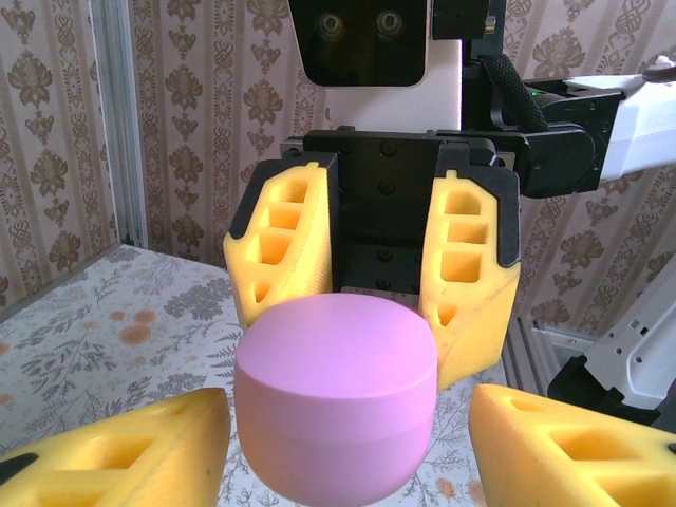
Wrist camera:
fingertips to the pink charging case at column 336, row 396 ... Left by 0 in / up by 1 in / back by 1 in
